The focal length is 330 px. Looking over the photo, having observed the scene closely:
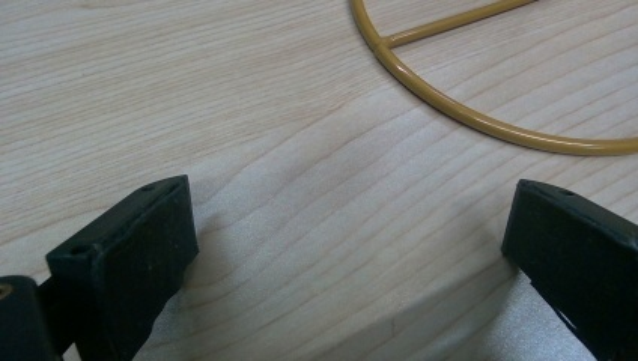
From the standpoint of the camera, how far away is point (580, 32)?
0.441ft

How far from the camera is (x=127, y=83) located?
0.409 ft

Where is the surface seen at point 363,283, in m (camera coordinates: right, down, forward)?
(0.013, 0.030, 0.095)

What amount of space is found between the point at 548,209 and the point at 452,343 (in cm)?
4.3

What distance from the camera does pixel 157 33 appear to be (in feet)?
0.443

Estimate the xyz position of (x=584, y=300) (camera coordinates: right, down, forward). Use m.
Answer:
(0.054, 0.024, 0.065)

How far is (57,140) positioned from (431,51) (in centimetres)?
14.3

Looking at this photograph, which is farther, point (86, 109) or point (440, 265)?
point (86, 109)

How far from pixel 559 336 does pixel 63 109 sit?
0.174 m

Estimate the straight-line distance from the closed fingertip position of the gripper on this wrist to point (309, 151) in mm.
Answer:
22

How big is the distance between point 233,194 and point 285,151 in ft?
0.074

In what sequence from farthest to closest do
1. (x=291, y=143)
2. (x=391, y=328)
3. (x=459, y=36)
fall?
(x=459, y=36)
(x=291, y=143)
(x=391, y=328)

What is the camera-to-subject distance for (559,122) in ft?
0.381

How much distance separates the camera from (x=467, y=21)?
135mm

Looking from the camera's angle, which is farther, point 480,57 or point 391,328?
point 480,57

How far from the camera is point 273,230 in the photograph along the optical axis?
101 millimetres

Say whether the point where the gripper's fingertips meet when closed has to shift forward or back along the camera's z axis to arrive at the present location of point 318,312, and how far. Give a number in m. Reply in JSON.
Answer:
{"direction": "back", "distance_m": 0.022}

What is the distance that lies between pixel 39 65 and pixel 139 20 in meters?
0.042

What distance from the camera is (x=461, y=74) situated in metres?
0.125

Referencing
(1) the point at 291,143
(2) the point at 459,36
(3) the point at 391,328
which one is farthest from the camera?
(2) the point at 459,36

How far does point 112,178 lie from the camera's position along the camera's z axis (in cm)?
10.8

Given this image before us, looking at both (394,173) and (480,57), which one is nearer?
(394,173)

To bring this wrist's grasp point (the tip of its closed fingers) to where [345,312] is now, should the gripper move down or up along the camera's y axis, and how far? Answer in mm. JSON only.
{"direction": "down", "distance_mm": 29}

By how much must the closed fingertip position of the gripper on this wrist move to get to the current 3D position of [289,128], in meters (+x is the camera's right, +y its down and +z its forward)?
(-0.020, -0.026, 0.002)

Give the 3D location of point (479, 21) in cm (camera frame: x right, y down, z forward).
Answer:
(6.8, -6.7, 13.7)

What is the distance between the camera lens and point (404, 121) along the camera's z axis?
11.7 cm

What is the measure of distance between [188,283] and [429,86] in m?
0.104
